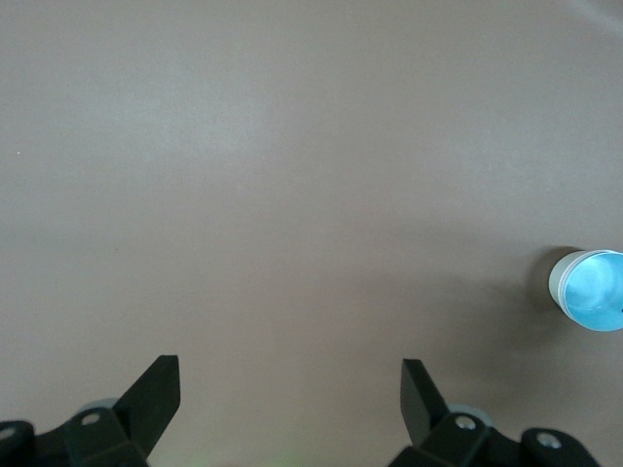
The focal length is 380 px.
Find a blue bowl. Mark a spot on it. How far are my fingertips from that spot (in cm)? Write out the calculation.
Where the fingertips would meet: pixel (290, 380), depth ~ 16.4 cm
Blue bowl: pixel (592, 290), depth ~ 58.7 cm
Ahead = object depth - fingertip depth = 58.7 - 16.4 = 42.3 cm
Right of the fingertips ~ 44.6 cm
Down from the fingertips ~ 2.1 cm
Total distance = sqrt(ahead**2 + right**2 + down**2) = sqrt(42.3**2 + 44.6**2 + 2.1**2) = 61.5 cm
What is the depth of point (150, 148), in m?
0.581
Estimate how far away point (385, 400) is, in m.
0.643
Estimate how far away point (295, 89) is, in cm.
56.4
